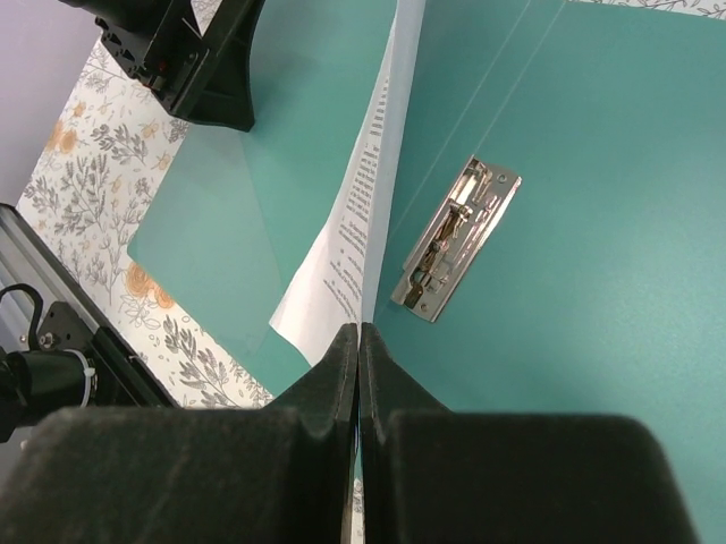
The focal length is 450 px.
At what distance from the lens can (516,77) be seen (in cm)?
26.6

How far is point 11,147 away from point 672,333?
0.682 metres

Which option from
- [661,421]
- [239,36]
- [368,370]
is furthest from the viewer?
[239,36]

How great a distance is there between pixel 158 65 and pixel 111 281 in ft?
0.728

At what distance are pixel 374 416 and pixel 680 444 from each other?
199 mm

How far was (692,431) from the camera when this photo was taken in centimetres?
20.0

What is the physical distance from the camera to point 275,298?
1.058 feet

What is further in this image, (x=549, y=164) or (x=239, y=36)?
(x=239, y=36)

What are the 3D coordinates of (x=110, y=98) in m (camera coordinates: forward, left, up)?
(0.469, 0.269, 0.190)

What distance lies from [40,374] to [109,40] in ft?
0.845

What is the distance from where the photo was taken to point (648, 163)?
226 millimetres

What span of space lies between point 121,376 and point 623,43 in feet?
1.430

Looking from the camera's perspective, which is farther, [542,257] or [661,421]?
[542,257]

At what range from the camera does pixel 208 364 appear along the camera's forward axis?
34.2cm

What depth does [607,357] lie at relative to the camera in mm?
220

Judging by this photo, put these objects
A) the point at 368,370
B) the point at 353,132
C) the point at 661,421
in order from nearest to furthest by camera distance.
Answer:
the point at 368,370
the point at 661,421
the point at 353,132

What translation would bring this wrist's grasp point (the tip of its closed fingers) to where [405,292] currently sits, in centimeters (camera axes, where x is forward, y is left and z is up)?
(12.5, -2.7, 0.9)

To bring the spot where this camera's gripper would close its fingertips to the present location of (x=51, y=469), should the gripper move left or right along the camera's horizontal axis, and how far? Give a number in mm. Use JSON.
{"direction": "left", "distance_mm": 20}

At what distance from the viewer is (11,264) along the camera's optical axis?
0.513 meters

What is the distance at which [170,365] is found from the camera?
0.361 m

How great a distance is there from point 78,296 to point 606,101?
1.560ft

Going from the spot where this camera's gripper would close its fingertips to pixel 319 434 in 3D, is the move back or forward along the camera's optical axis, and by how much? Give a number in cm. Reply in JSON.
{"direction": "back", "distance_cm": 10.8}

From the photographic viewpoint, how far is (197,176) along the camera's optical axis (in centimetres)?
38.3

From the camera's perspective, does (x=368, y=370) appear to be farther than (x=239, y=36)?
No

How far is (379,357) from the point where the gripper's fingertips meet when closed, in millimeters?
41

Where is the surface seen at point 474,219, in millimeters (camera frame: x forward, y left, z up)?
(262, -65, 34)

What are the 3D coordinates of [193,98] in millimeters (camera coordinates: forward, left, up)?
(282, 108, 114)
